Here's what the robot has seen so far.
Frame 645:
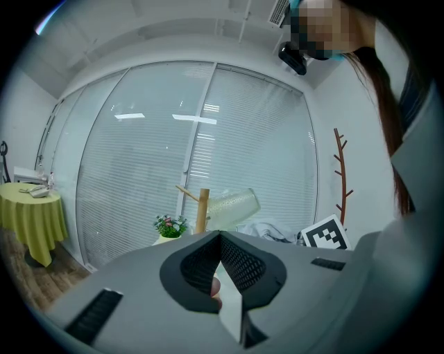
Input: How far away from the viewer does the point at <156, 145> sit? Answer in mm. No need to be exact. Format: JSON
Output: {"result_mm": 611}
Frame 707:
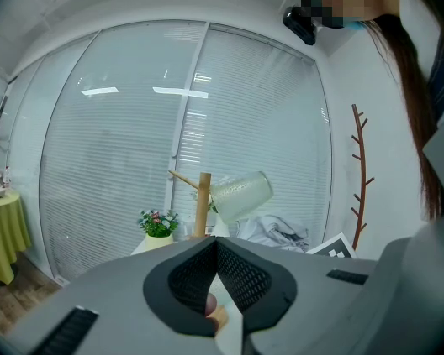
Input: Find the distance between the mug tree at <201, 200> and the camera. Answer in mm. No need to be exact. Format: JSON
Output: {"result_mm": 227}
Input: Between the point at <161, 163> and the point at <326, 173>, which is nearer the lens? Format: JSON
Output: {"result": "point at <161, 163>"}
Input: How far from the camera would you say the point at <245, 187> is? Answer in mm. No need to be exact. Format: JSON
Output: {"result_mm": 200}
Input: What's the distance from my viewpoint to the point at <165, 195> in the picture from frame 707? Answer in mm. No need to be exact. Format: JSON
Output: {"result_mm": 579}
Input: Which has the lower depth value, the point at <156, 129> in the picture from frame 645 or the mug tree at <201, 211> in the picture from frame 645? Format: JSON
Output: {"result": "mug tree at <201, 211> in the picture from frame 645"}
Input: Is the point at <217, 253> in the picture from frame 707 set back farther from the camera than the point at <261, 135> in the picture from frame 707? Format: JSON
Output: {"result": false}
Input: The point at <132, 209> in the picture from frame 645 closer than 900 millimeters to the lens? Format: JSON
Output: {"result": true}
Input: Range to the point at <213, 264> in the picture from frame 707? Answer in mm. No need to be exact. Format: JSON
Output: {"result_mm": 98}
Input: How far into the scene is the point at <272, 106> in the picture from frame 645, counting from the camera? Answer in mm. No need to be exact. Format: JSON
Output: {"result_mm": 778}
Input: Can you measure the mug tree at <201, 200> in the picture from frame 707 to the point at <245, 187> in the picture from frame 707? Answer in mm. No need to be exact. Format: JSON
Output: {"result_mm": 82}
